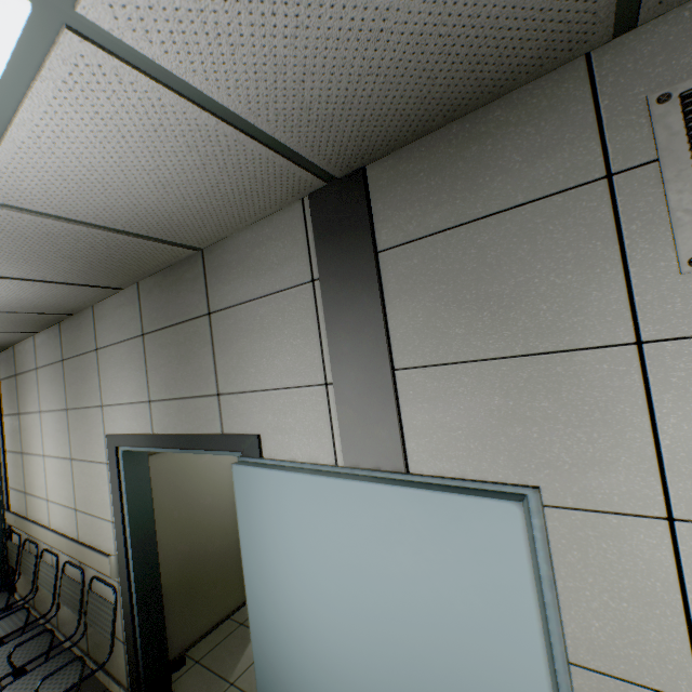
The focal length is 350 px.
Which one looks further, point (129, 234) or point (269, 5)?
point (129, 234)

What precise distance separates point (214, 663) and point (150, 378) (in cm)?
270

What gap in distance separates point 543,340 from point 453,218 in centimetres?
52

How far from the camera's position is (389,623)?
4.08 ft

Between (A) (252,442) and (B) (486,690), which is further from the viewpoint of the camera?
(A) (252,442)

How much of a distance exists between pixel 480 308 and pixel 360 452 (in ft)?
2.48

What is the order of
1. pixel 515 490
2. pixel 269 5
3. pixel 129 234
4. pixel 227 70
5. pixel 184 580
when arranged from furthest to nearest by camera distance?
pixel 184 580, pixel 129 234, pixel 515 490, pixel 227 70, pixel 269 5

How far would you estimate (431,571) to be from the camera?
1130 millimetres

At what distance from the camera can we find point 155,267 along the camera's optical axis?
2.26 metres

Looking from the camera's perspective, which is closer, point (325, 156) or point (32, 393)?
point (325, 156)

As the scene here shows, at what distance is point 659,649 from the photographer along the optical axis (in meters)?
0.97

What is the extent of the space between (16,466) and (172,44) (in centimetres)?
576

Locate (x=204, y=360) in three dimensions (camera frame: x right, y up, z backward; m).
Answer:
(-0.86, -0.09, -2.12)

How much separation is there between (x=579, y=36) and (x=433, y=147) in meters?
0.48

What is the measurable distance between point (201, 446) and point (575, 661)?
1.95 meters

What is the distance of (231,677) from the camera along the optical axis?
294 centimetres

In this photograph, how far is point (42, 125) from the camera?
998 mm

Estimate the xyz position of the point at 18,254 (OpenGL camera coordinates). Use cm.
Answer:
(-170, 48, -180)

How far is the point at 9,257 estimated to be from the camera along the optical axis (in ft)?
5.99

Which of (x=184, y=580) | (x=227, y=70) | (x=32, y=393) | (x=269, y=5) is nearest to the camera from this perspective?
(x=269, y=5)

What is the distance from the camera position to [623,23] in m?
0.94

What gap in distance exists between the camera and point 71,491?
3414mm

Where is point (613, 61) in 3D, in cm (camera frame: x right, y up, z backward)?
(76, 81, -99)
